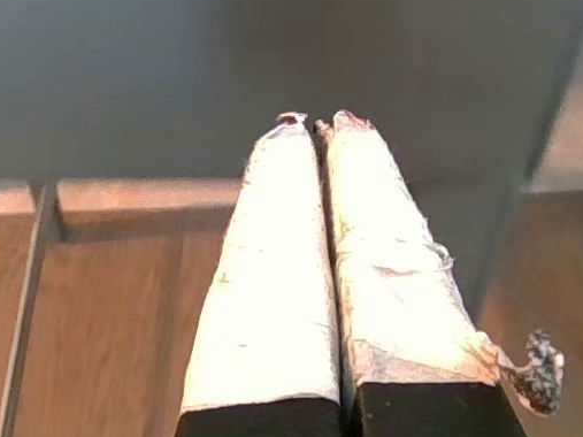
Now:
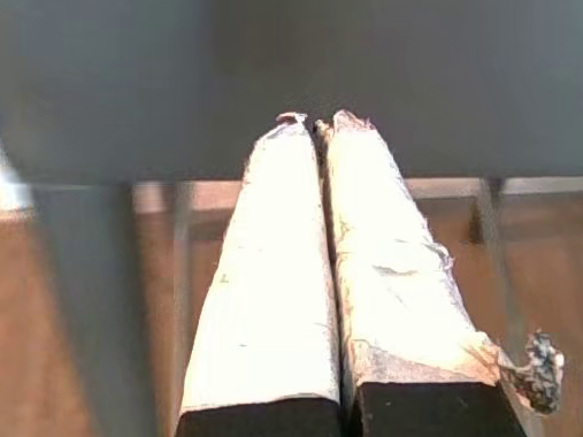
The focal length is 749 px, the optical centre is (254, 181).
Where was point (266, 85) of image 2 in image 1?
out of view
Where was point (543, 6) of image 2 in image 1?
[42, 14]
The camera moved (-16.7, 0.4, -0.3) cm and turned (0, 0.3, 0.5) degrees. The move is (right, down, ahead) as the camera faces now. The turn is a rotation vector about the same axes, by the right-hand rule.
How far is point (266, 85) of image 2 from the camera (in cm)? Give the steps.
Same point in image 1: out of view, so can't triangulate
Estimated depth ≈ 27.3 cm
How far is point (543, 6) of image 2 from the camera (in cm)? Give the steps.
Same point in image 1: (42, 14)
Lens distortion: small
Without the rotation = (42, 14) rotated by (0, -0.3, -0.5) degrees = (36, 16)
Disparity in x = 36 - 543 = -507 px
Pixels from centre = 36 - 254 = -218 px
Depth = (focal length · move right - pixels from centre · move ahead) / disparity = (749 · (-16.7) - (-218) · (-0.3)) / (-507) = (-12508.3 - 65.4) / (-507) = -12573.7 / (-507) = 24.8 cm
